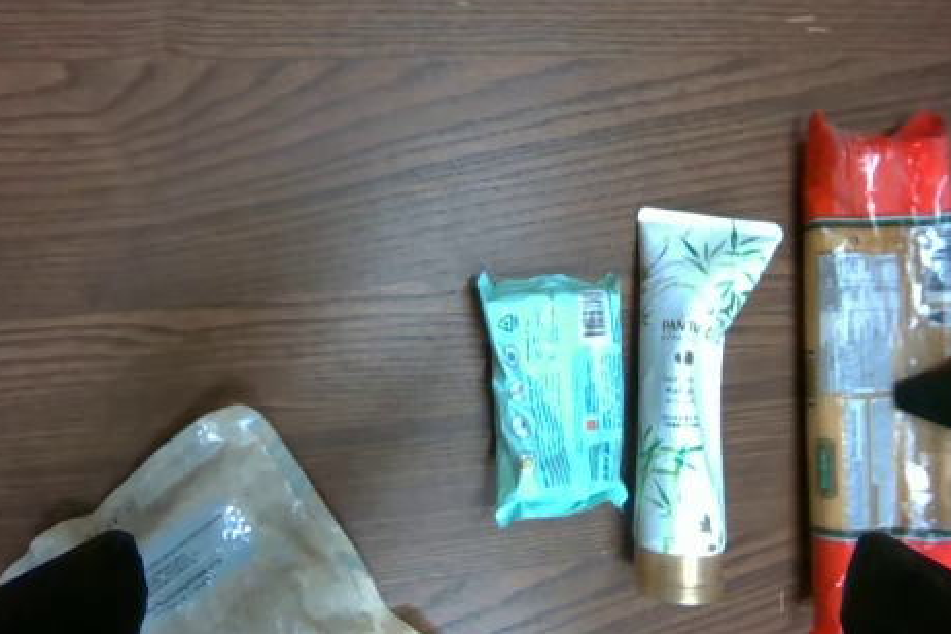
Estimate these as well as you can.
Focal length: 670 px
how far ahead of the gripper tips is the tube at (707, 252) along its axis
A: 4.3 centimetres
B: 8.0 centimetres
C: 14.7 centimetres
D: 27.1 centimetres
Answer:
D: 27.1 centimetres
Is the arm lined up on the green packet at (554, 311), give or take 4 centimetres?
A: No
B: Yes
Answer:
A: No
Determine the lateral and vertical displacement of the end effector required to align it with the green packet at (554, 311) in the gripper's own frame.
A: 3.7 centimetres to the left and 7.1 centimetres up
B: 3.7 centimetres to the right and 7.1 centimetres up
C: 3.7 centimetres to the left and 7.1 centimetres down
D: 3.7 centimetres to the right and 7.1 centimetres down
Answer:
D: 3.7 centimetres to the right and 7.1 centimetres down
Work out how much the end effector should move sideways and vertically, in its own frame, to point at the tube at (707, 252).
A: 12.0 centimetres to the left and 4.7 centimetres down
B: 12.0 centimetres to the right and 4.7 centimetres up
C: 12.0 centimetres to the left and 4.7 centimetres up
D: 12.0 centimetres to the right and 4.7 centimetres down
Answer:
D: 12.0 centimetres to the right and 4.7 centimetres down
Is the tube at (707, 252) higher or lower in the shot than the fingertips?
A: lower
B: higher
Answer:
B: higher
